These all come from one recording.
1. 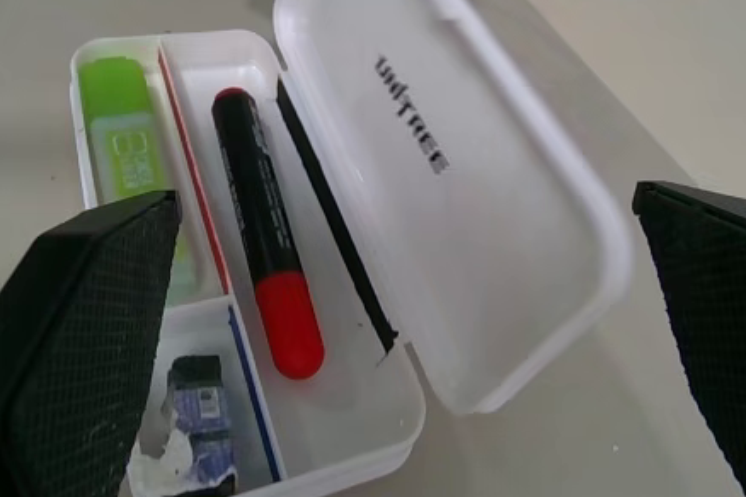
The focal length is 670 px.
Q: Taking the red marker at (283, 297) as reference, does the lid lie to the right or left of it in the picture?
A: Right.
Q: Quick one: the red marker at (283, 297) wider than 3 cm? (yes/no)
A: No.
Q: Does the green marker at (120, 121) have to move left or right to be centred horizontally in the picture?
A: Right.
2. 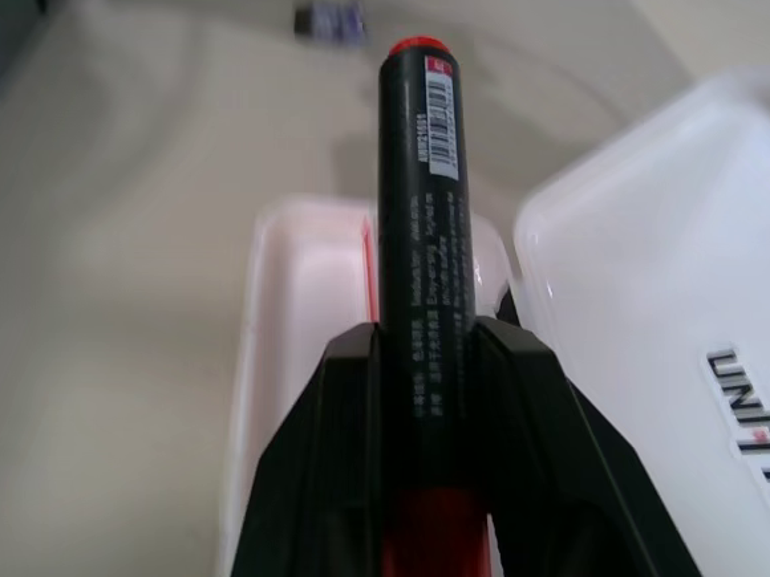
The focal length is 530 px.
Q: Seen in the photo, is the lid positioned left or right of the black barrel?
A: Right.
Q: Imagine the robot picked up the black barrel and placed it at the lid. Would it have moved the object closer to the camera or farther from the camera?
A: Farther.
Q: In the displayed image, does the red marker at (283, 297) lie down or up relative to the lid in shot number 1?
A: Down.
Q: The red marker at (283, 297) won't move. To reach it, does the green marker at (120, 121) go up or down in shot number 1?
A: Down.
